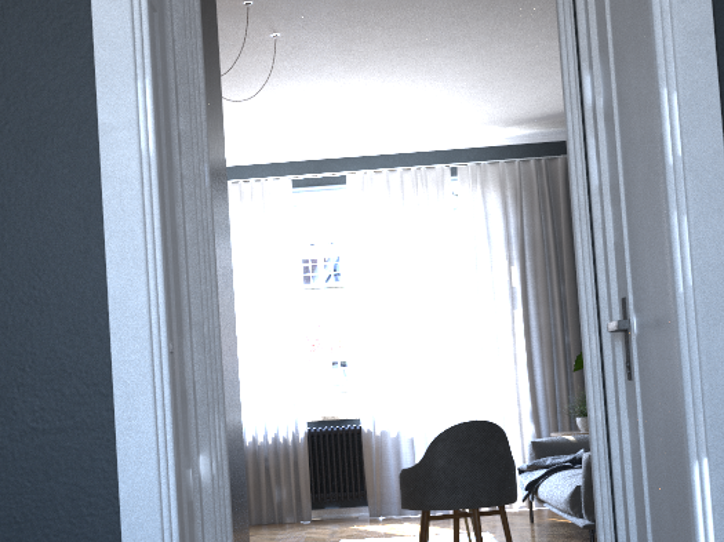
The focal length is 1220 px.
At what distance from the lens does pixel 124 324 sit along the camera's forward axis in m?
2.31

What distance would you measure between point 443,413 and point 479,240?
140 cm

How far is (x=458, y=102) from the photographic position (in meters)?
8.79

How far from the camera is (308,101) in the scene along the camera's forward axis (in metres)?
8.41

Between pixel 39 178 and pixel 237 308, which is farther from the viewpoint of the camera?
pixel 237 308

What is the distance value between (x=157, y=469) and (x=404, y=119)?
7.09 metres

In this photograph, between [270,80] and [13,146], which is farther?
[270,80]

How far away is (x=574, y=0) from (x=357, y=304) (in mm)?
6599

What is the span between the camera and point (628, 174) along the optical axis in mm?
3052

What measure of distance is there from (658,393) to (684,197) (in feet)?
2.22

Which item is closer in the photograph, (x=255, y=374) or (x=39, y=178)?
(x=39, y=178)

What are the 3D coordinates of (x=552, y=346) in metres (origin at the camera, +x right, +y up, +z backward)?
(1.50, -0.60, -9.77)

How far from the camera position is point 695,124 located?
2347 millimetres

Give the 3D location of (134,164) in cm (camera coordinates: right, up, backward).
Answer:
(-44, 20, -234)

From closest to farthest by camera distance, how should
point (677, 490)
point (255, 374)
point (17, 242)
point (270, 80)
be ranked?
point (17, 242) < point (677, 490) < point (270, 80) < point (255, 374)

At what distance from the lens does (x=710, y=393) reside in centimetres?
230

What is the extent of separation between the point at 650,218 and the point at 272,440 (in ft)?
23.5

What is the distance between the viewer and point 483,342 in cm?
978

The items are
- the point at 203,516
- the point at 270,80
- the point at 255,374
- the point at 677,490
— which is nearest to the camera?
the point at 677,490

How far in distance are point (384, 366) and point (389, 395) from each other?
235 mm

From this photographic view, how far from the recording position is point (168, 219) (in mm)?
3103

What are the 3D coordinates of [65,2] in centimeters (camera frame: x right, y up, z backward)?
(-58, 53, -240)

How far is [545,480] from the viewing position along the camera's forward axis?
7855mm
